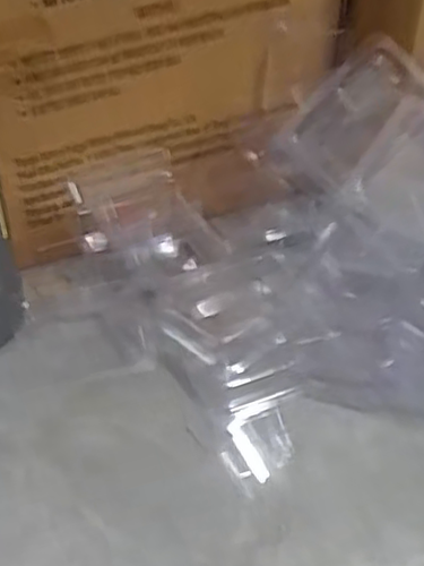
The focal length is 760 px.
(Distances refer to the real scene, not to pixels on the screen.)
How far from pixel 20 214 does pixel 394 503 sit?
13.62 inches

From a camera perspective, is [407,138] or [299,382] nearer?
[299,382]

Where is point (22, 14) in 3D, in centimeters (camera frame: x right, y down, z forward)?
(-12.2, -16.6, 51.1)

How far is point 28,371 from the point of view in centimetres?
52.1

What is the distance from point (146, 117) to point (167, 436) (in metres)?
0.25

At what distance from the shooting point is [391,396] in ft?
1.60

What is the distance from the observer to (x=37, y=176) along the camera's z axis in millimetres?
578

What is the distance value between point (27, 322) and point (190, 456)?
0.17 metres

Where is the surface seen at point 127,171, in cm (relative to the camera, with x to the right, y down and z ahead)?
(-6.7, -8.3, 60.9)

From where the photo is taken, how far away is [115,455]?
1.513ft

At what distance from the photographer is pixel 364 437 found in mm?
468

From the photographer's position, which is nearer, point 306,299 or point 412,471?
point 412,471

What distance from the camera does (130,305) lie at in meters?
0.57

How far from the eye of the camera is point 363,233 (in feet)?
1.94

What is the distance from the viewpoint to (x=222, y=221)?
65.8 centimetres

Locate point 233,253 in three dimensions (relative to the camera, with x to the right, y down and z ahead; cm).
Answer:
(1.5, -2.0, 58.4)

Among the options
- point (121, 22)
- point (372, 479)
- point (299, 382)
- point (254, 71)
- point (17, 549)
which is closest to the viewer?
point (17, 549)

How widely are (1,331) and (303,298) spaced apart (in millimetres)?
218

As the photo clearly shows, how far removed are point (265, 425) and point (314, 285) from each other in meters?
0.12

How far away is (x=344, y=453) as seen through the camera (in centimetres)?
45.9

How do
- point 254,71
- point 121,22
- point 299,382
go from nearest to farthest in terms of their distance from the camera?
point 299,382
point 121,22
point 254,71

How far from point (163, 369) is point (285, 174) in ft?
0.74

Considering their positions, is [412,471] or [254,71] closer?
[412,471]
